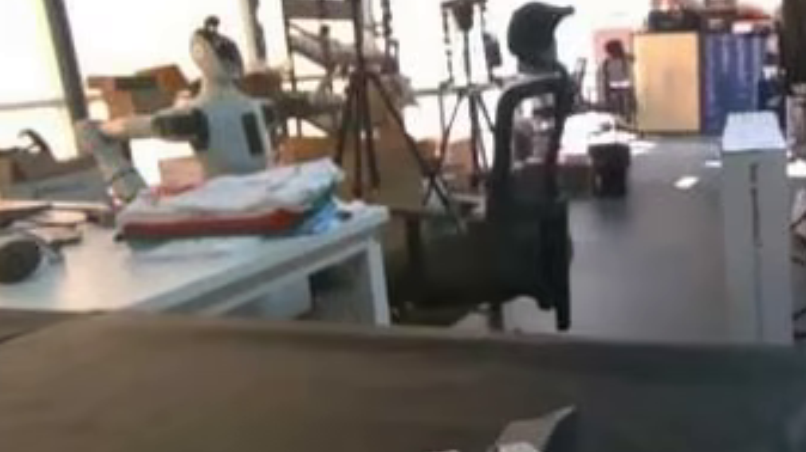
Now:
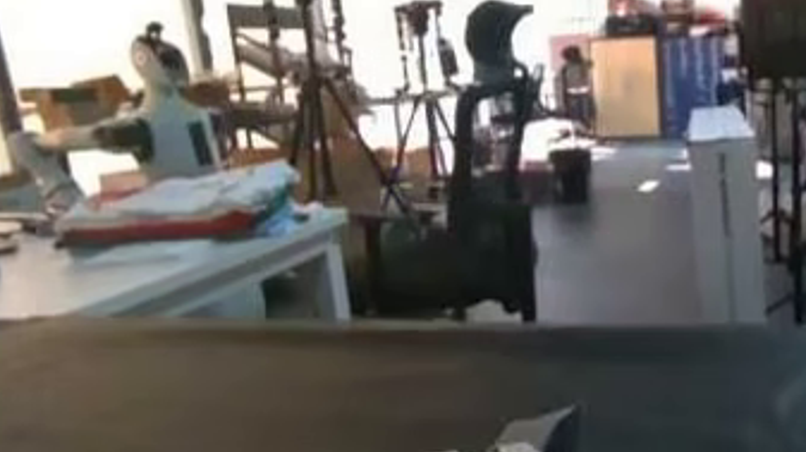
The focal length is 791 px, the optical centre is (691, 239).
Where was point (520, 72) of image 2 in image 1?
[560, 74]
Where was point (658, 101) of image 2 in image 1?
[699, 97]
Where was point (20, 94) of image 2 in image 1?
[87, 81]
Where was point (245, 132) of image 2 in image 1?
[295, 121]
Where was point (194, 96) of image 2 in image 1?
[248, 87]
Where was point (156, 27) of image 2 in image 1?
[214, 21]
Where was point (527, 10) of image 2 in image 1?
[568, 11]
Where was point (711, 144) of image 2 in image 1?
[744, 154]
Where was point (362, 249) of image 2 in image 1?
[402, 243]
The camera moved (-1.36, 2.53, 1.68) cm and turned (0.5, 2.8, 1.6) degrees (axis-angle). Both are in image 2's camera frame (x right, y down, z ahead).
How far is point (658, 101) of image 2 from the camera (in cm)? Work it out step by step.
Same point in image 1: (699, 97)
Lens distortion: small
Corrected for the turn = (699, 97) rotated by (-0.5, -2.8, -1.6) degrees = (656, 104)
Parallax in y = 104 - 101 = 3 px, too small to triangulate
Depth: about 818.3 cm
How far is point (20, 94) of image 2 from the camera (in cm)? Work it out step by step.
Same point in image 1: (87, 81)
Lens distortion: too large to triangulate
Depth: about 367.2 cm
